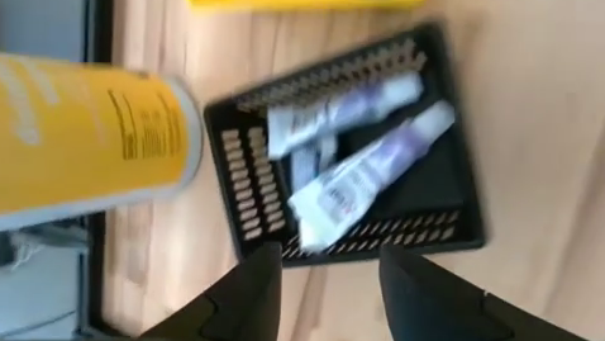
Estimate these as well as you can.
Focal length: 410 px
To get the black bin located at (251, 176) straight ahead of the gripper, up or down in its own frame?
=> down
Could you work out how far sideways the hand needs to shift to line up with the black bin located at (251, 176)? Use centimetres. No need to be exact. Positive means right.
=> -4
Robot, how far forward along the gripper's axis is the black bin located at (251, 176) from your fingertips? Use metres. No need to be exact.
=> 0.18
